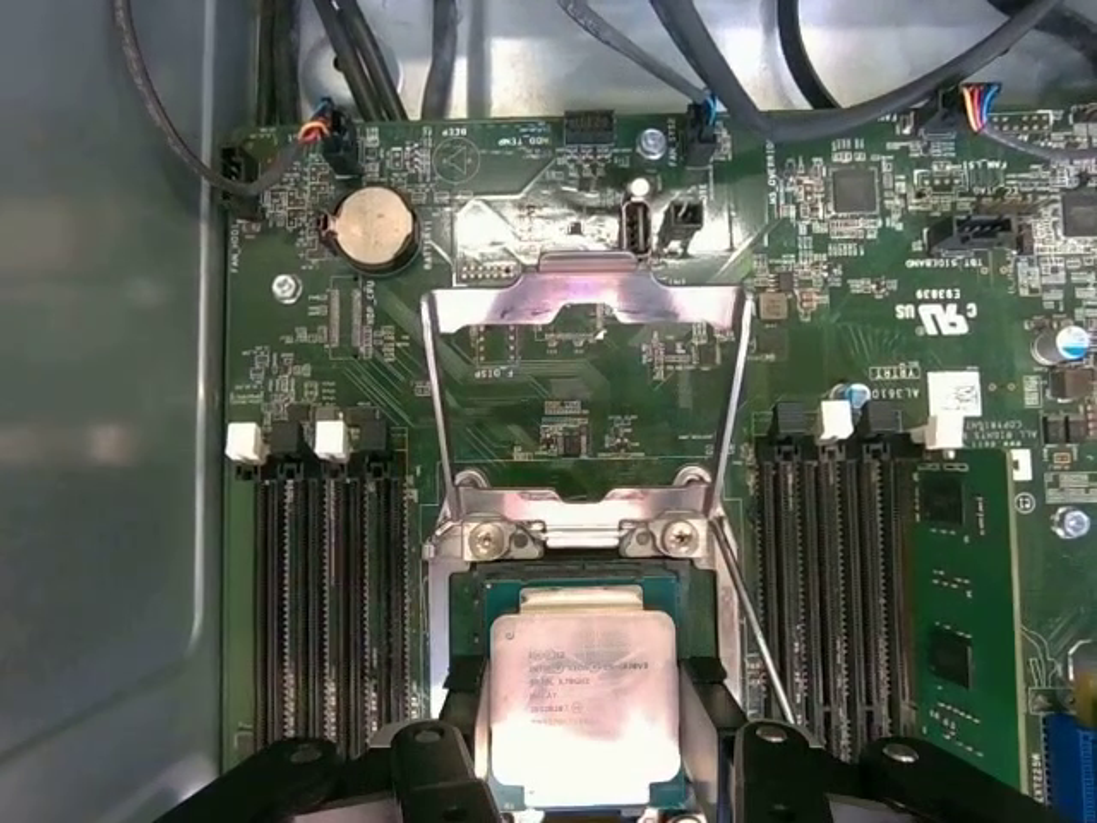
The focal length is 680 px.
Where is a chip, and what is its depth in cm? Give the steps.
Position in the image: (854, 196)
Edges: (855, 168), (855, 213)
Size in pixels = 213 - 168 = 45 px
Real size ≈ 1.2 cm
Distance from the camera = focal length × real size / size in pixels = 680 × 1.2 / 45 = 18.1 cm
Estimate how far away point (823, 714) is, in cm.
16.3
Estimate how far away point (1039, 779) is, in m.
0.163
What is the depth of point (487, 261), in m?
0.174
